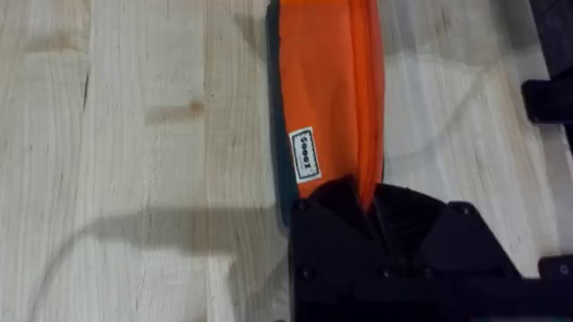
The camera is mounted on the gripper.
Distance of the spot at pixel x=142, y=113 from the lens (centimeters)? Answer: Around 26.0 cm.
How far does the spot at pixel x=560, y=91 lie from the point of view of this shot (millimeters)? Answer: About 314 mm.
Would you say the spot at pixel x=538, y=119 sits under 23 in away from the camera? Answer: yes
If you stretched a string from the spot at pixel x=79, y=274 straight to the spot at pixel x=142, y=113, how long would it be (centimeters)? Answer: That's roughly 12.5 cm.
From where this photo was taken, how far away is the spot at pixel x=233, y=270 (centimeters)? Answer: Estimated at 24.4 cm.
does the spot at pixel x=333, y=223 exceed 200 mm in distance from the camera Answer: no
